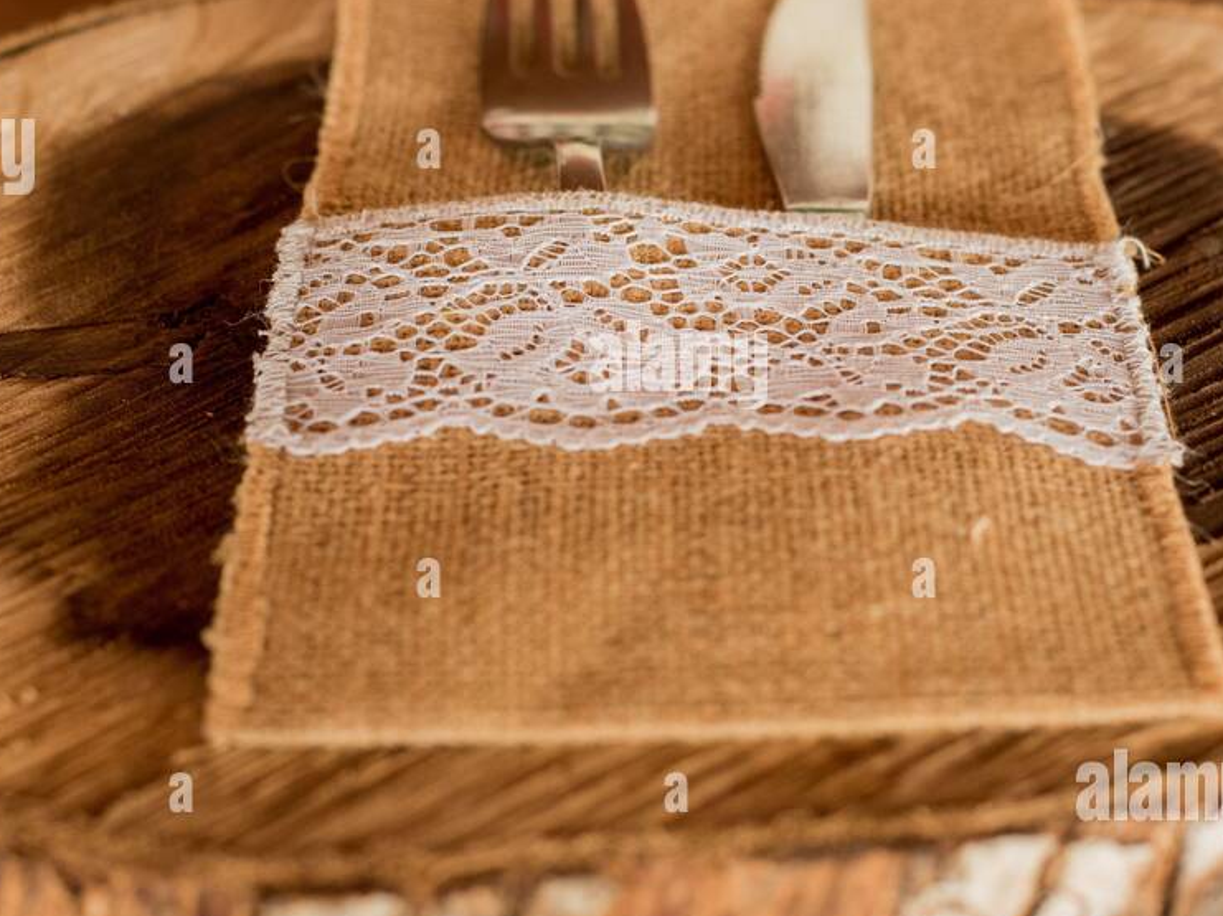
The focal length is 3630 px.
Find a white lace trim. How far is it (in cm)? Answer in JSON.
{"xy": [698, 327], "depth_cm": 46.1}
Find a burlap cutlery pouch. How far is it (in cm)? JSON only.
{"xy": [705, 385], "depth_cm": 45.2}
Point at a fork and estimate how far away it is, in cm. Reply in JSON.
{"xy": [568, 81], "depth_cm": 51.8}
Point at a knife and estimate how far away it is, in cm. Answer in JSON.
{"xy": [819, 88], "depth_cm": 52.0}
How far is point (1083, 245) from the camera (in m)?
0.487
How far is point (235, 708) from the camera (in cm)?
41.4
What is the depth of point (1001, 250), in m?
0.482
